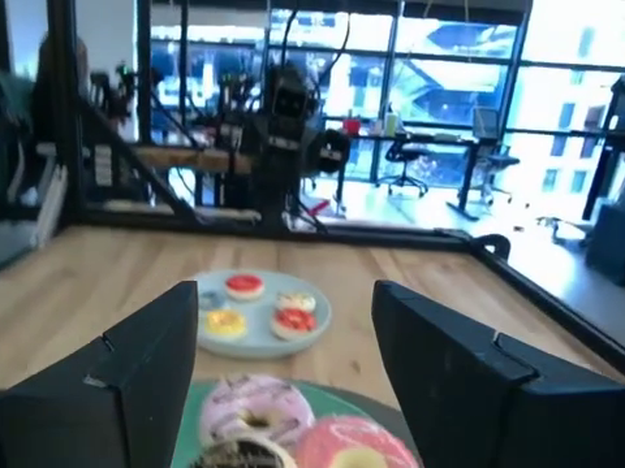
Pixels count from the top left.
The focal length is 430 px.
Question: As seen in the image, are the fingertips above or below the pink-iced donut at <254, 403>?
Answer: Above.

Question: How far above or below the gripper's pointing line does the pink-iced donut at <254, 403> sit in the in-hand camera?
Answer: Down: 168mm.

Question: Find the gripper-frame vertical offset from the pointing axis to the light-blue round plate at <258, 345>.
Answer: Down: 192mm.

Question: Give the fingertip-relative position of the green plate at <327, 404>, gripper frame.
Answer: Right: 44mm / down: 182mm / forward: 163mm.

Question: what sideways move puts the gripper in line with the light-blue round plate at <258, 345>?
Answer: Left: 9mm.

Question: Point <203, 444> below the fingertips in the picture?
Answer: Yes.

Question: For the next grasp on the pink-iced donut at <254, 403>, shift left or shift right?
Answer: Left.

